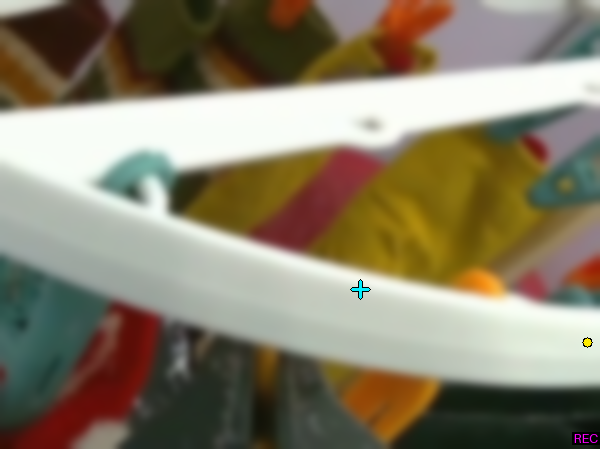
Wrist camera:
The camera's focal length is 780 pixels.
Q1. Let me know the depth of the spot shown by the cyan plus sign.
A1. approx. 0.117 meters

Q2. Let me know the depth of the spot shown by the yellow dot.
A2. approx. 0.130 meters

